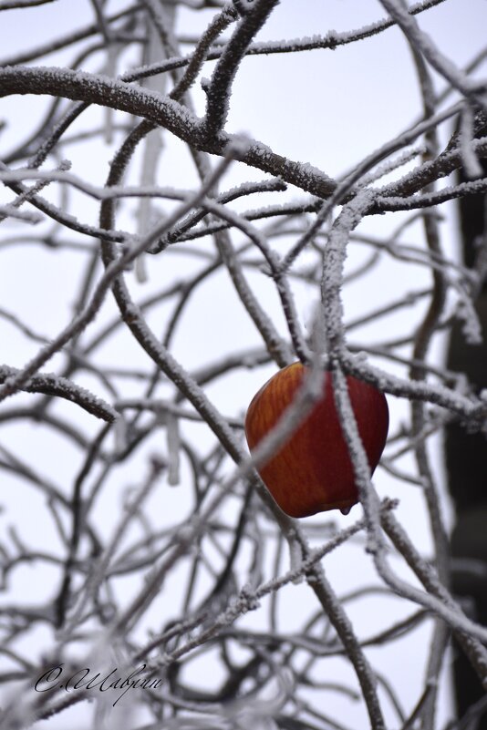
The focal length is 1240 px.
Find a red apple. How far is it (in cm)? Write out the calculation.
Location: (315, 443)
Opposite edges: (304, 516), (327, 372)
Size in the image = √((327 - 304)² + (516 - 372)²) = 146 px
Actual size ≈ 7.6 cm
Distance = focal length × actual size / size in the image = 1240 × 7.6 / 146 = 64.5 cm
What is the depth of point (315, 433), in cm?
63.3
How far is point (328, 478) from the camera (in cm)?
63.7
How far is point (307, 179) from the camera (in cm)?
53.2
